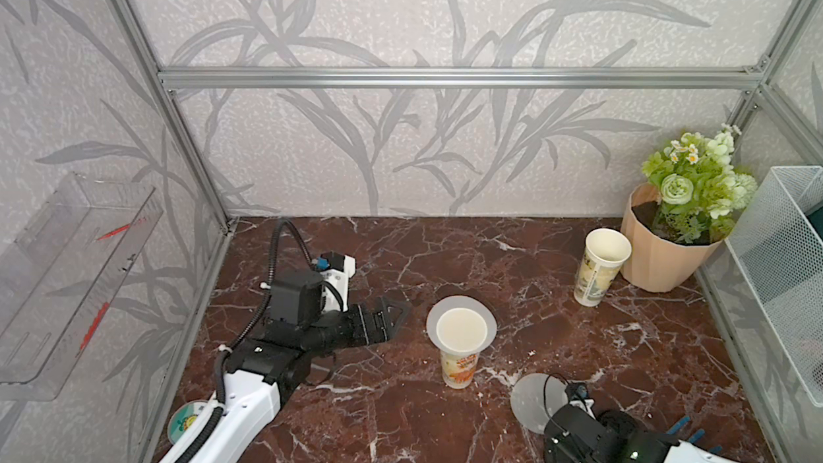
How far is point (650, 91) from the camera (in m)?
1.01
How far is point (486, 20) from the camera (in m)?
0.90
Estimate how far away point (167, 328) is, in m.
1.03
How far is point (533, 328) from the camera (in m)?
1.03
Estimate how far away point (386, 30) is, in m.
0.92
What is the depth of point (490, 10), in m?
0.89
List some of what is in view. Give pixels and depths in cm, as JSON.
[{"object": "pink flower pot", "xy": [651, 260], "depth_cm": 99.3}, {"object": "green white artificial flowers", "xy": [701, 189], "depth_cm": 87.9}]
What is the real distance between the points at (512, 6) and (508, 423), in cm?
76.4
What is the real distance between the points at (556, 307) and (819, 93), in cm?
60.7
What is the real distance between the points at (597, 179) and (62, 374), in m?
1.10
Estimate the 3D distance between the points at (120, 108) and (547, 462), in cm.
96.6
